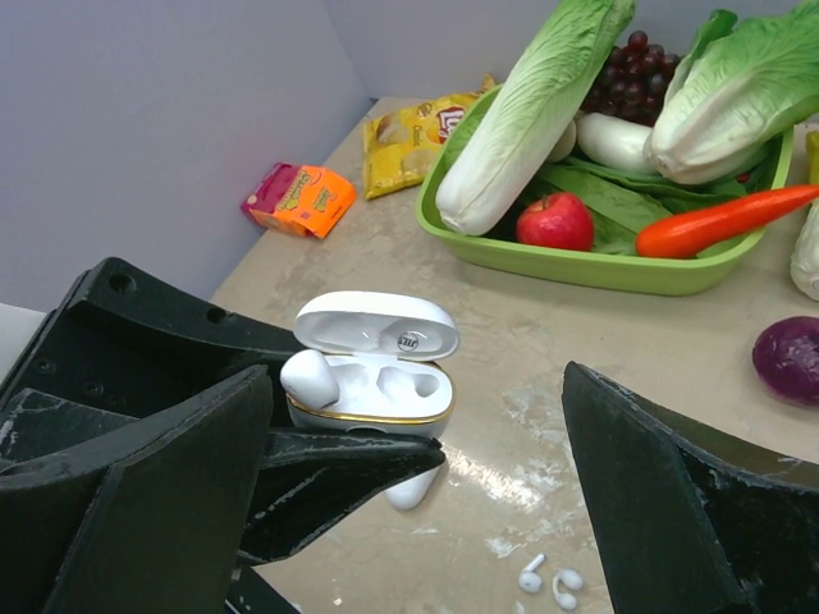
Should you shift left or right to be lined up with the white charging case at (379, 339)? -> Left.
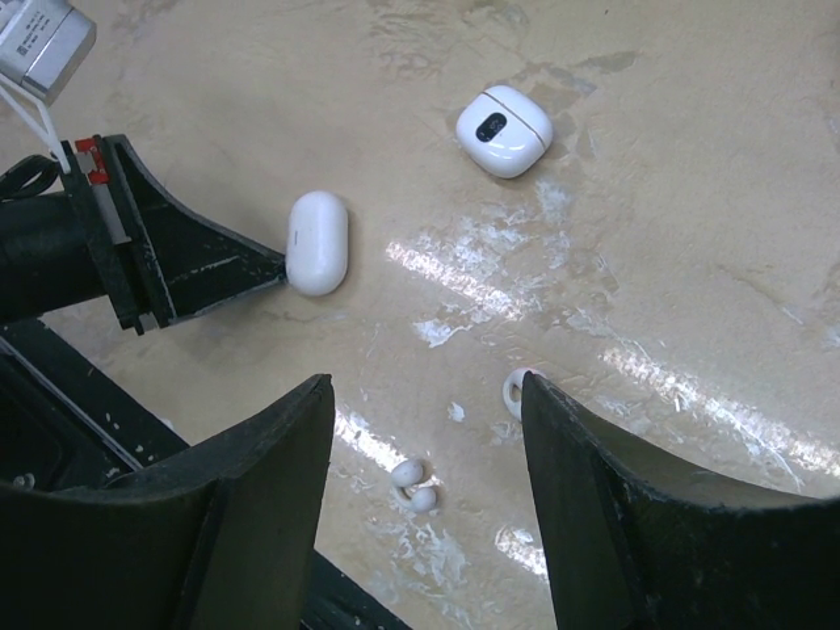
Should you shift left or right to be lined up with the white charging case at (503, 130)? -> Right.
